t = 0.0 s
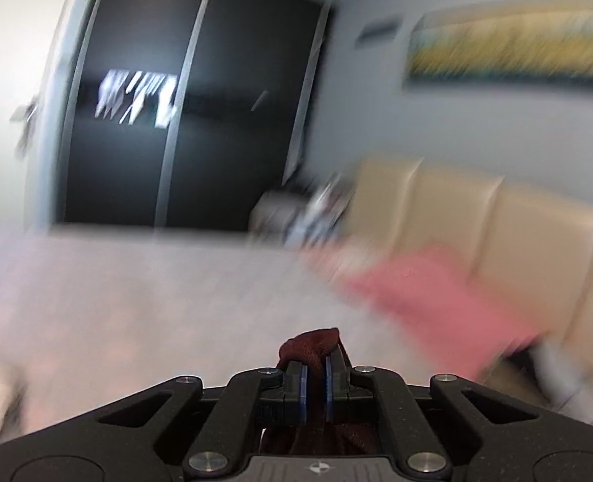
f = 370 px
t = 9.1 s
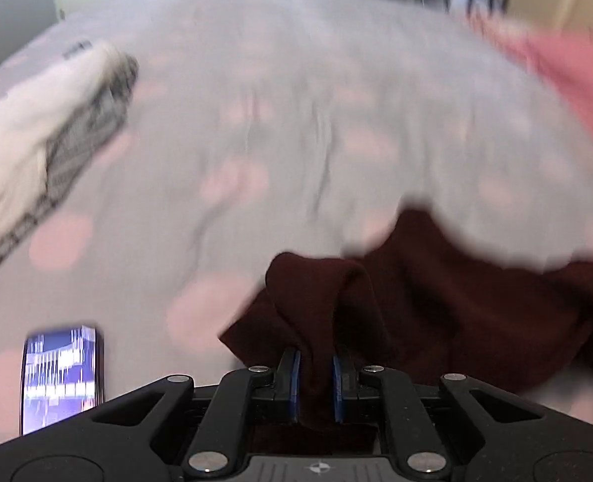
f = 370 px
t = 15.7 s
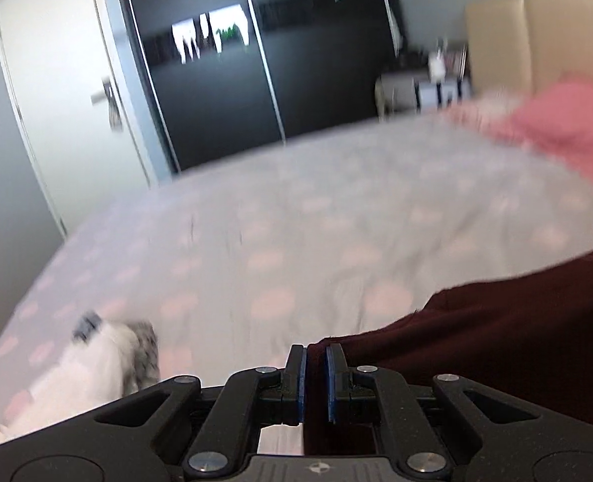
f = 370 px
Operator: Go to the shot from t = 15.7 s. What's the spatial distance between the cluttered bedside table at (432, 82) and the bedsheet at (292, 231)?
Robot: Around 1.33 m
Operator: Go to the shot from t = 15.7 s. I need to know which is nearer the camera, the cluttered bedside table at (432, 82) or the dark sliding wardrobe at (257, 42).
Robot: The cluttered bedside table
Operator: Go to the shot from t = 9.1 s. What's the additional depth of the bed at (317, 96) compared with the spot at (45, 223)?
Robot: Around 0.20 m
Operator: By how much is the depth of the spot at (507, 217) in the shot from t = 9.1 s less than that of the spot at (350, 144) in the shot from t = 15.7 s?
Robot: 0.90 m
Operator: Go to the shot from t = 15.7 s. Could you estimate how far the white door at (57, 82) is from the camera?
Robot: Around 1.90 m
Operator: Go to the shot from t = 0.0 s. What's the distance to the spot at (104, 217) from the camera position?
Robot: Around 2.26 m
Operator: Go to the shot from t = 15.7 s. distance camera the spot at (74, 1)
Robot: Around 1.70 m
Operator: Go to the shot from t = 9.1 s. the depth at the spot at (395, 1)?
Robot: Around 1.21 m
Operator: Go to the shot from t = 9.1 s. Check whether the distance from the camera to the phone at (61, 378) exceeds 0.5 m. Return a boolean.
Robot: False
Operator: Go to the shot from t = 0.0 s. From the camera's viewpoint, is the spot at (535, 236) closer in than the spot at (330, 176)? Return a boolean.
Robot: True
